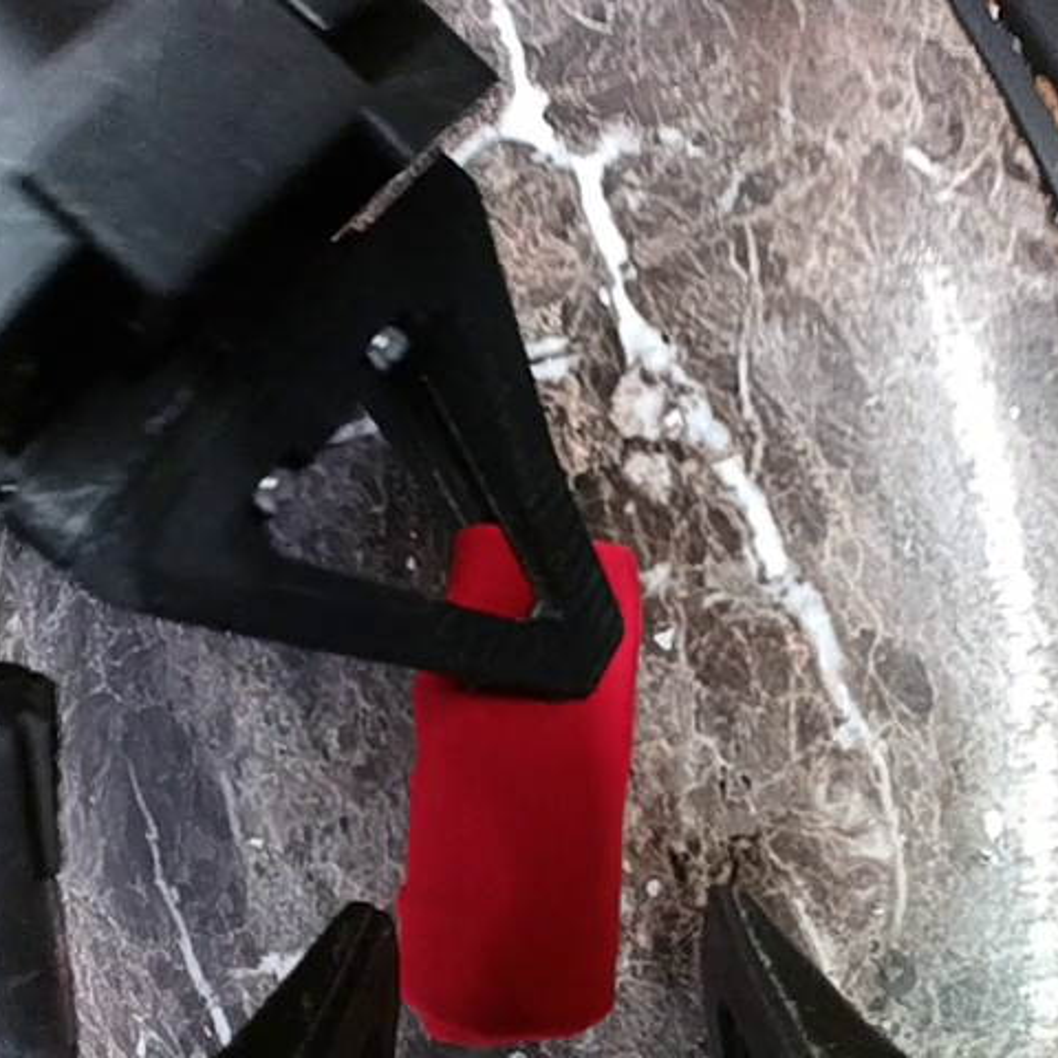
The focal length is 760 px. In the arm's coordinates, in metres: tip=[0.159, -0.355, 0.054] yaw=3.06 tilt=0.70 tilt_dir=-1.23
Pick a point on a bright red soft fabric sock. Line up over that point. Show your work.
Bright red soft fabric sock: at (510, 902)
Spot straight below the gripper: (587, 891)
Gap right in the image ≈ -0.010 m
Gap up in the image ≈ -0.001 m
Image right, in the arm's axes = (cos(yaw), sin(yaw)) = (cos(3.06), sin(3.06)) = (-0.997, 0.082)
Image up, in the arm's axes = (-sin(yaw), cos(yaw)) = (-0.082, -0.997)
Move = gap right * image right + gap up * image up = -0.010 * (-0.997, 0.082) + (-0.001) * (-0.082, -0.997) = (0.010, 0.000) m
Goal = tip + move = (0.159, -0.355) + (0.010, 0.000) = (0.169, -0.355) m
Distance to move = sqrt(0.010^2 + 0.000^2) = 0.010 m
Already lined up (within 0.02 m)? 0.010 < 0.02, so yes
